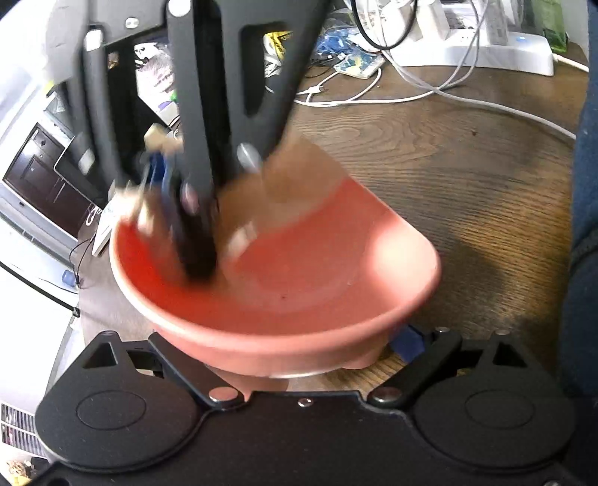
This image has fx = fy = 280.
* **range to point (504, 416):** 0.043 m
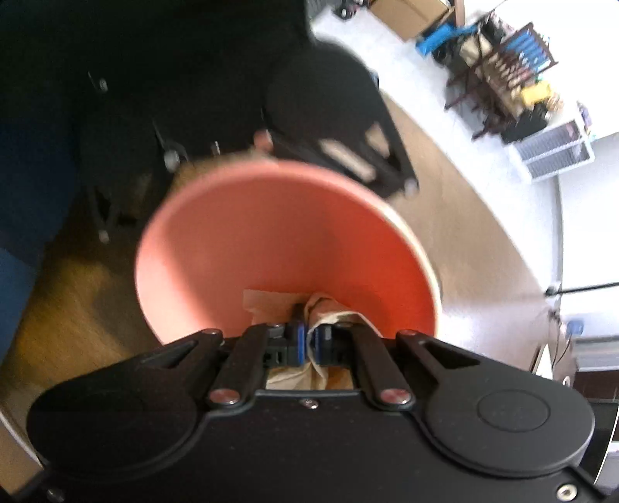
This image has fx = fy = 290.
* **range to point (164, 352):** 0.075 m
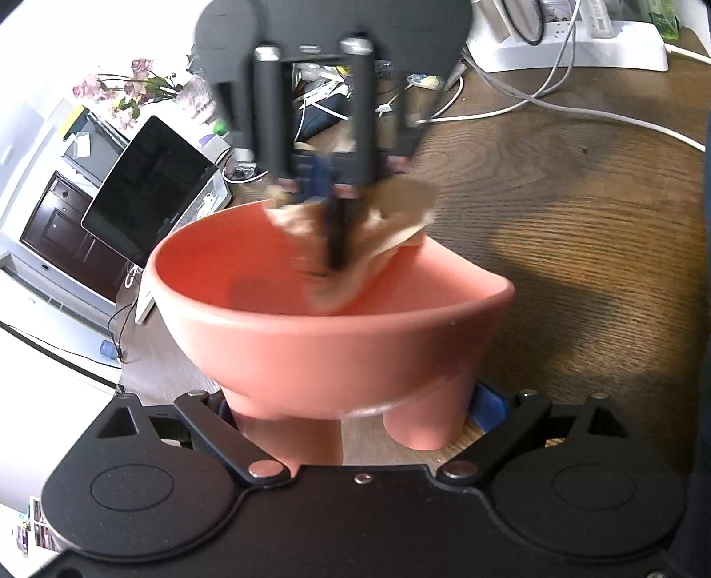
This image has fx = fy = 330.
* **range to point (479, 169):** 0.231 m
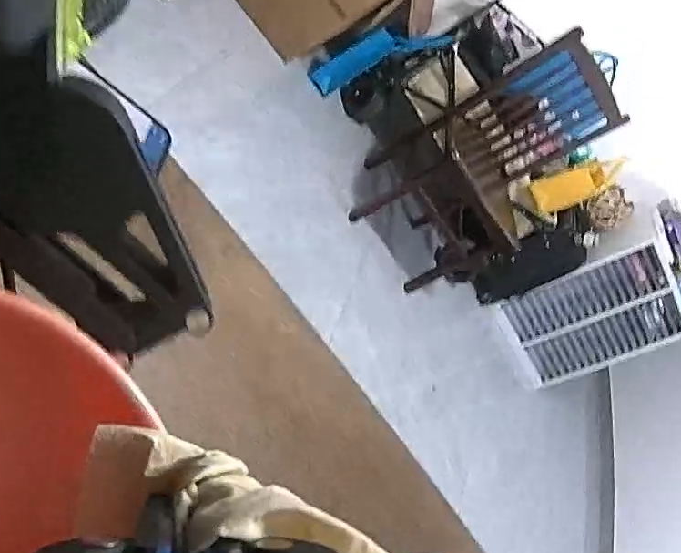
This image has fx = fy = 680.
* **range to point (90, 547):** 0.092 m
